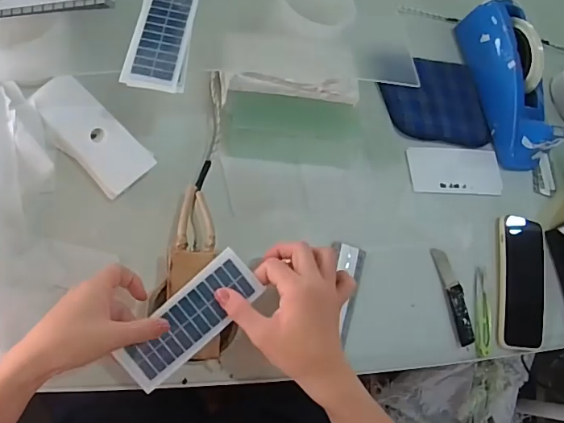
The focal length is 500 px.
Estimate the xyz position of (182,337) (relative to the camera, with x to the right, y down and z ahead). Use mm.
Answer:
(-88, 113, 432)

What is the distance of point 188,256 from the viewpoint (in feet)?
1.526

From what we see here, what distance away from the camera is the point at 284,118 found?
0.560m

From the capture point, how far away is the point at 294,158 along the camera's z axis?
21.90 inches

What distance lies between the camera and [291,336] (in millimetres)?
413

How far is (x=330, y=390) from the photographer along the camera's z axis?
0.407 metres

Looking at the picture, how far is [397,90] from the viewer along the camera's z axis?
62.3 cm

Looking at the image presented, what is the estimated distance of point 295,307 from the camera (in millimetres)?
424

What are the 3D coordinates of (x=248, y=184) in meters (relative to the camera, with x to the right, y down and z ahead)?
(-0.035, -0.028, 0.534)

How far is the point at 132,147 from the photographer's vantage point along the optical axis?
1.596 feet

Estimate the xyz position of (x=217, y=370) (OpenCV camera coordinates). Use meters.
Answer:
(-0.061, 0.156, 0.473)

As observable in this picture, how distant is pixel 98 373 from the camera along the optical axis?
0.446 metres
